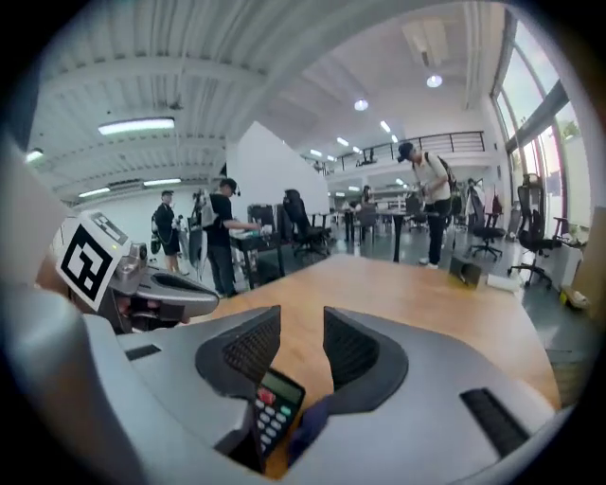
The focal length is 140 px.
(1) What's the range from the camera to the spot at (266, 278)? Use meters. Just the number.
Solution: 1.84
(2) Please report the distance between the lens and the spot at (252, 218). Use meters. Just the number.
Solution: 3.10
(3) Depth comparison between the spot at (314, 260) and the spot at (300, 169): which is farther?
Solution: spot at (300, 169)
